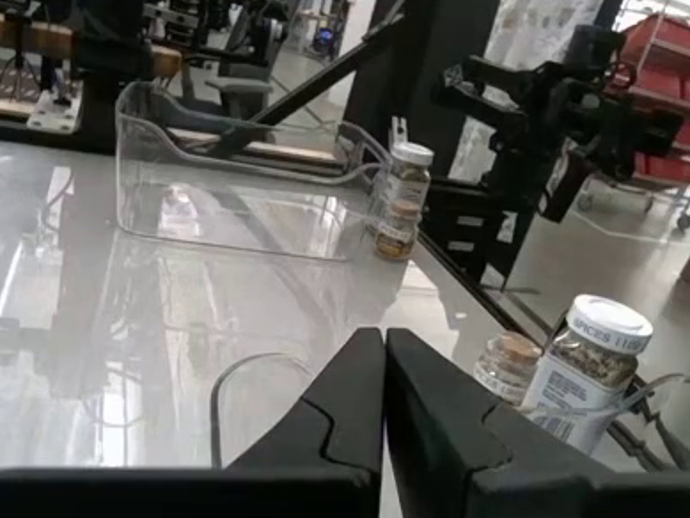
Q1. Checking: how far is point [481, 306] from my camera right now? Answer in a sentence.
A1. Along the camera's viewing axis, point [481, 306] is 56.3 centimetres out.

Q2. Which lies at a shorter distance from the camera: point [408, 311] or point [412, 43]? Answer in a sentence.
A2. Of point [408, 311] and point [412, 43], the one in front from the camera's view is point [408, 311].

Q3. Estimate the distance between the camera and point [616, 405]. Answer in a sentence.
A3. The image puts point [616, 405] at a depth of 33.5 centimetres.

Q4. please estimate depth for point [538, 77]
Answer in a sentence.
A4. The camera sees point [538, 77] at a depth of 63.1 centimetres.

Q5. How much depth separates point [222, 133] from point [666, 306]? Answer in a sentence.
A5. The distance from the camera to point [666, 306] exceeds that to point [222, 133] by 222.2 centimetres.

